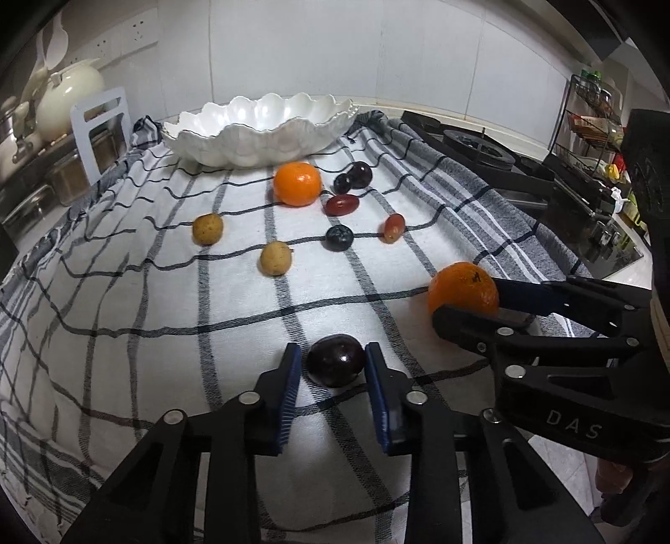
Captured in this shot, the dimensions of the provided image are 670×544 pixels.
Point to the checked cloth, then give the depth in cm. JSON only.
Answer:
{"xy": [176, 347], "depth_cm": 12.8}

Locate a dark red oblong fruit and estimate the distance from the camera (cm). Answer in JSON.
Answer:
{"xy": [342, 204], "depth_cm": 21.6}

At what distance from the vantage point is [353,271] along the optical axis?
0.583ft

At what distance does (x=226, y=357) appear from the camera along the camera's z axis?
12.9 cm

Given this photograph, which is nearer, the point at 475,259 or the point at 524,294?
the point at 524,294

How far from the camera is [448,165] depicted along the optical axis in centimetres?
24.4

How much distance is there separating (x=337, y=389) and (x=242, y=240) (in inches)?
5.35

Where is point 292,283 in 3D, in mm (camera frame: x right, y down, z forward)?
(-26, -1, 168)

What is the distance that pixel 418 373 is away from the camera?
129 millimetres

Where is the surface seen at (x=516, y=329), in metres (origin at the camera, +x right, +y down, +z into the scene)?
(0.076, 0.019, 0.085)

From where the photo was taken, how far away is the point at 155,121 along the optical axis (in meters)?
0.360

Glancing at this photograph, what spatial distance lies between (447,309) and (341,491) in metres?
0.102

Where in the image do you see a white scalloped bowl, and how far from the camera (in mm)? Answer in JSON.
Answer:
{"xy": [235, 144], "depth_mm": 224}

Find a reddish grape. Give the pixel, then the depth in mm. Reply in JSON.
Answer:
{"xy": [393, 226], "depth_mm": 196}

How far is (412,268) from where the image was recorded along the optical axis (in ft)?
0.603

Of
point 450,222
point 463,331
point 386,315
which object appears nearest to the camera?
point 463,331

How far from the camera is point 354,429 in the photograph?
0.356 ft

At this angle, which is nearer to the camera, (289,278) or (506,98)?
(289,278)

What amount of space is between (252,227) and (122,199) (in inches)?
8.68

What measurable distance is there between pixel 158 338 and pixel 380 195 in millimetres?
222

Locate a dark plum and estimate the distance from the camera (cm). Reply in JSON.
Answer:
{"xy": [335, 365], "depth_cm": 11.1}

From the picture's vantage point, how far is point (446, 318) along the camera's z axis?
4.80 inches

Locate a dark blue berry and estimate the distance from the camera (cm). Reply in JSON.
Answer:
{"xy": [339, 237], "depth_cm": 18.4}
